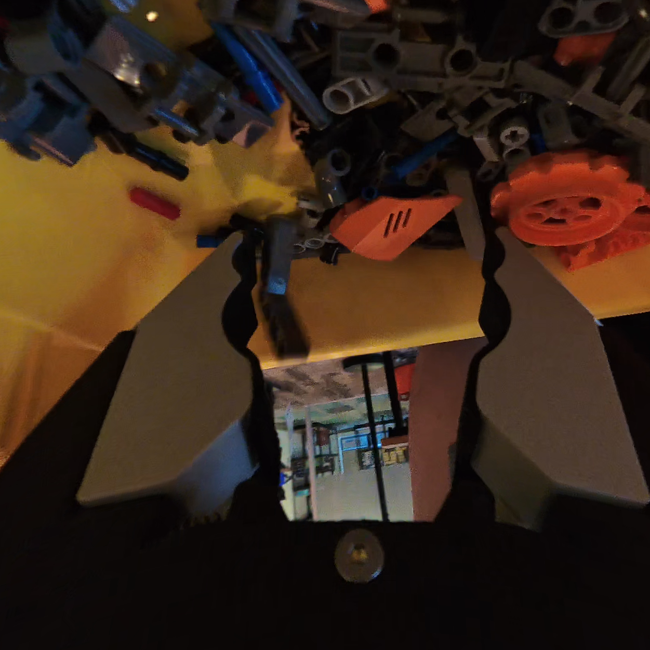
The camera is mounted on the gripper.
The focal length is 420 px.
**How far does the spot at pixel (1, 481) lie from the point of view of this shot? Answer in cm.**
Close to 7 centimeters.

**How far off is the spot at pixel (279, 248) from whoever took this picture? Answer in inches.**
The depth is 6 inches.

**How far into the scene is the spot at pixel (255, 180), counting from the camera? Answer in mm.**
Approximately 130 millimeters.

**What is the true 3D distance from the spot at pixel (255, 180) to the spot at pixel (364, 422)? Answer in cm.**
About 476 centimeters.

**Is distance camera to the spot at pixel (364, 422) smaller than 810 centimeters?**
yes

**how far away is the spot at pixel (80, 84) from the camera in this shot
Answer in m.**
Looks like 0.08 meters.

